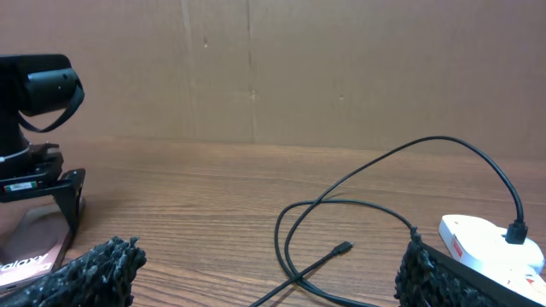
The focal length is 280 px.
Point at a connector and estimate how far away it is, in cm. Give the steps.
Position in the image: (516, 234)
Edges: (513, 243), (520, 221)
Apparent size = sqrt((520 - 513)**2 + (243 - 221)**2) = 23 px
Real size ~ 2.3 cm
Distance from the camera = focal length * real size / apparent size = 280 * 2.3 / 23 = 28.0 cm
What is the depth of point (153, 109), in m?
0.681
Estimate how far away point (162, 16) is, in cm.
58.7
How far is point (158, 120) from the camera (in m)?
0.692
